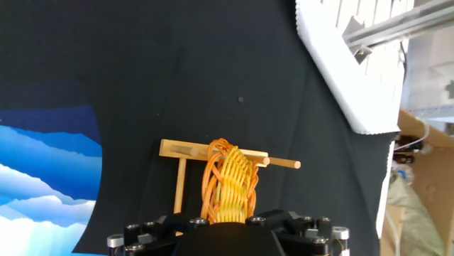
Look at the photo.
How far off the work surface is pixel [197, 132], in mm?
0 millimeters
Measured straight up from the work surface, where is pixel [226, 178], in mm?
173 millimeters
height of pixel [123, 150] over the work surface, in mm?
0 millimeters
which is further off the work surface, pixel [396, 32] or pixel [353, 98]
pixel [396, 32]
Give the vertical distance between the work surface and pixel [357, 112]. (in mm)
19 millimeters
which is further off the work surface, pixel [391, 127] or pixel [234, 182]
pixel [234, 182]
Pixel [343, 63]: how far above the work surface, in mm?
25 millimeters
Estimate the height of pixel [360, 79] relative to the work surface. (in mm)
31 millimeters
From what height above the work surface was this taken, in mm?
415 millimeters
